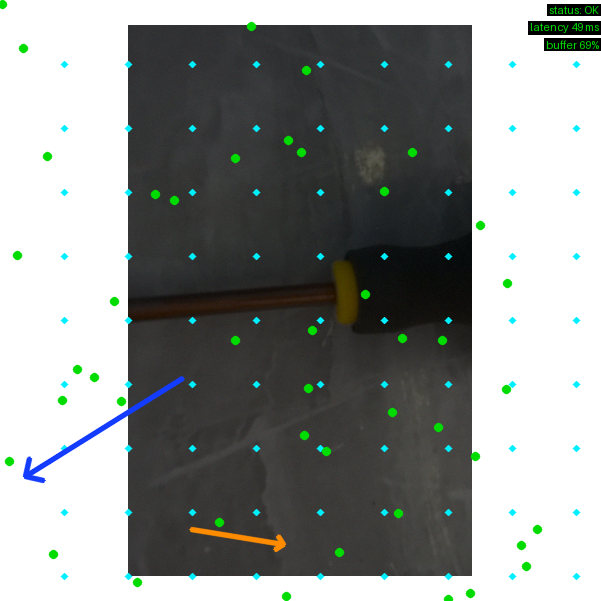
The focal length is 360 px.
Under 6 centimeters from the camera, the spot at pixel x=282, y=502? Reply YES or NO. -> NO
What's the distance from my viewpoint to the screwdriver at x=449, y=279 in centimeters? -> 7.2
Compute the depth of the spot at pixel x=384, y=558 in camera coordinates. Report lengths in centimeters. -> 9.4
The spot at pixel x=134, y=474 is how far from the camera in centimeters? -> 8.5
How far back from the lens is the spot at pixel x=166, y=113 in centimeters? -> 7.9
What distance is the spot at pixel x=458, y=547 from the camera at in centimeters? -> 9.6
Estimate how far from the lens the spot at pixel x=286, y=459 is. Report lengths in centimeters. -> 8.9
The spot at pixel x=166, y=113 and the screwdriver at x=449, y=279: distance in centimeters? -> 6.8
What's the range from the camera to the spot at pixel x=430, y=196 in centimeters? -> 8.8
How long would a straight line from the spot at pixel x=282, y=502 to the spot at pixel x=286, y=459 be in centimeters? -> 1.0
